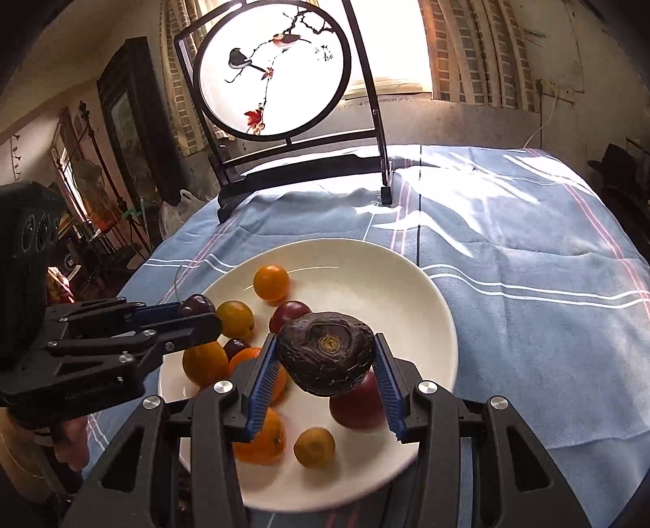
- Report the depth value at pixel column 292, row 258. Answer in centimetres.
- Around 27.8 centimetres.
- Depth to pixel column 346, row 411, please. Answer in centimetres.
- Its depth is about 13.3 centimetres.
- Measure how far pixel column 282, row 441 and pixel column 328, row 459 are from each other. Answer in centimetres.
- That's roughly 3.3 centimetres.
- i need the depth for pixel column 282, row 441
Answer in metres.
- That's 0.135 metres.
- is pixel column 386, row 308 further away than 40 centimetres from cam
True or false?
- False
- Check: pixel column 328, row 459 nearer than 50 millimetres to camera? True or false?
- False
